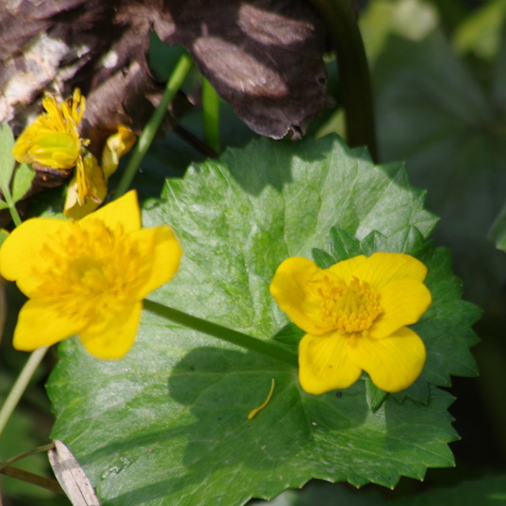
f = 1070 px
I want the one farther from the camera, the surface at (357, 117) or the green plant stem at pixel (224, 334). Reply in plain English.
Between the green plant stem at pixel (224, 334) and the surface at (357, 117), the one that lies farther from the camera is the surface at (357, 117).
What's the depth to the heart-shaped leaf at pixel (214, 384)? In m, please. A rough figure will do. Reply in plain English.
Looking through the camera, the heart-shaped leaf at pixel (214, 384) is about 0.25 meters away.
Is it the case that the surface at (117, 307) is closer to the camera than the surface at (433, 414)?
Yep
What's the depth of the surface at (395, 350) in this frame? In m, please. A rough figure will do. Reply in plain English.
Along the camera's viewing axis, the surface at (395, 350) is 0.22 meters out.
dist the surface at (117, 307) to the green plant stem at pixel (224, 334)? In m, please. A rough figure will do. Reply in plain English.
In the real scene, the surface at (117, 307) and the green plant stem at pixel (224, 334) are separated by 0.04 meters, point to point.
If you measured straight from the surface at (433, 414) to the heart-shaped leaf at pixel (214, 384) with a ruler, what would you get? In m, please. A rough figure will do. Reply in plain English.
The distance of the surface at (433, 414) from the heart-shaped leaf at pixel (214, 384) is about 0.05 meters.
